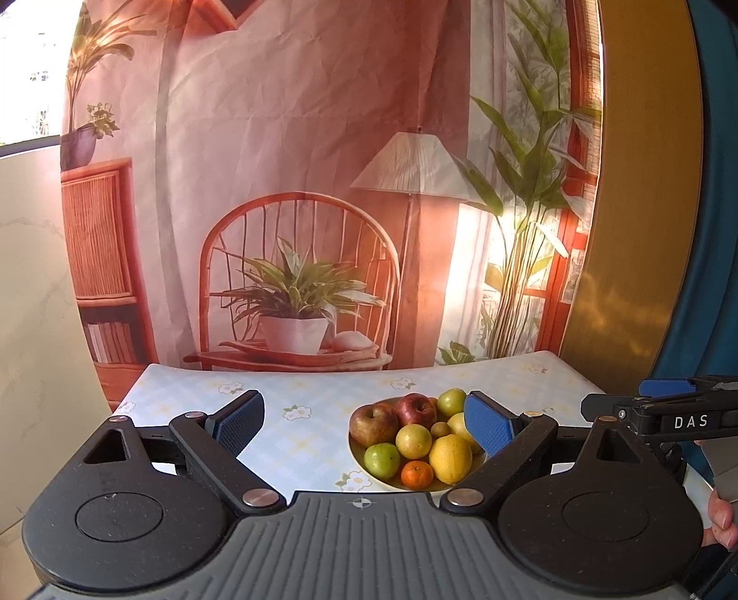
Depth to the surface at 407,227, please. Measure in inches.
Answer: It's roughly 26.3 in from the lens.
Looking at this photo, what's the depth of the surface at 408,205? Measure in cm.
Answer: About 65.3 cm.
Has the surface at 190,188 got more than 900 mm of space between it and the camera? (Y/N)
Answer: N
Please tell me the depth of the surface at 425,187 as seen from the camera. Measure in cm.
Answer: 64.3 cm or so.
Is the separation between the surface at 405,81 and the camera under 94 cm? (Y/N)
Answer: Y
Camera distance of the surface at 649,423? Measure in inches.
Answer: Depth: 5.3 in.
